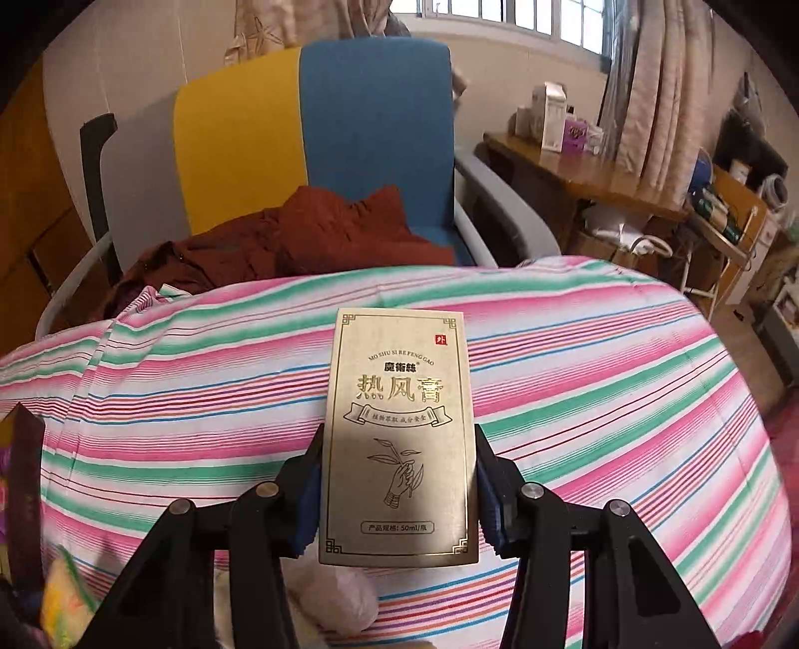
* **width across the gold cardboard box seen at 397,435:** 5 centimetres
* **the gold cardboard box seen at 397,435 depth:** 10 centimetres
